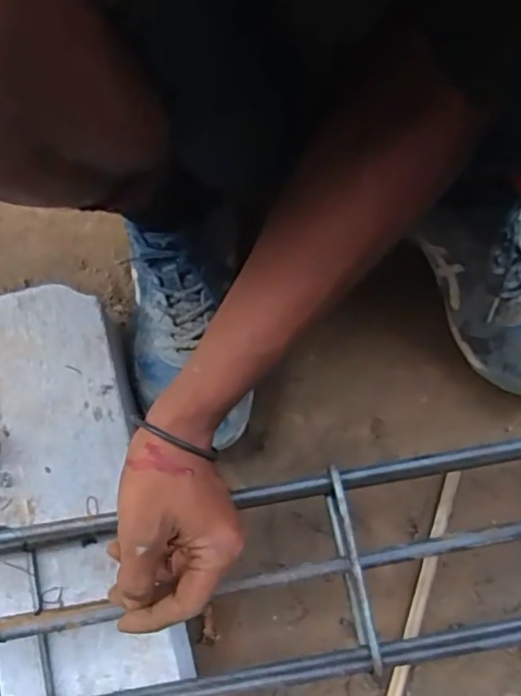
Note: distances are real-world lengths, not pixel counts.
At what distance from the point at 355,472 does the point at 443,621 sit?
7.54 inches

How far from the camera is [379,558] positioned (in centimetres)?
37.0

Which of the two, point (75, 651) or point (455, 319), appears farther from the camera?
point (455, 319)

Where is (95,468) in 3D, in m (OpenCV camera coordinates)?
(-0.130, 0.096, 0.446)

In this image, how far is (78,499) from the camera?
43.7 cm

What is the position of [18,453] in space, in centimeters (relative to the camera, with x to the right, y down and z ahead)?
(-19.3, 8.5, 45.2)

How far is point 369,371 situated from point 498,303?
0.128 metres

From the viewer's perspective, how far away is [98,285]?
59.4cm

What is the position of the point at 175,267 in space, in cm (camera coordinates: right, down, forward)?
(-6.8, -6.0, 49.1)

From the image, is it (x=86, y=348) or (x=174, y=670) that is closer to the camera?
(x=174, y=670)

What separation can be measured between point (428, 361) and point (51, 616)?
0.408 meters

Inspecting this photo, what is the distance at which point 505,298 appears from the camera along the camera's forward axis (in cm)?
50.6

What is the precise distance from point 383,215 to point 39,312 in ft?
0.995

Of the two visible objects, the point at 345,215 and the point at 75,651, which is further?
the point at 75,651

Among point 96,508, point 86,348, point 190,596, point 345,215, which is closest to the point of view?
point 190,596

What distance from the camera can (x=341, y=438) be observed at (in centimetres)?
53.9

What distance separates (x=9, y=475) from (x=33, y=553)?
6.6 cm

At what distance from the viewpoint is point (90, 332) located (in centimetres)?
49.0

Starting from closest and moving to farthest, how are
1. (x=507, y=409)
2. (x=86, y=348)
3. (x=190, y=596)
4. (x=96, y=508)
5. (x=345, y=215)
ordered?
1. (x=190, y=596)
2. (x=345, y=215)
3. (x=96, y=508)
4. (x=86, y=348)
5. (x=507, y=409)

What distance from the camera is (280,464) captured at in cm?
52.2

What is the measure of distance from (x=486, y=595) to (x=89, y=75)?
1.536 ft

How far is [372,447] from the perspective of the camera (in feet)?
1.748

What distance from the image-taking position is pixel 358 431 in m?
0.542
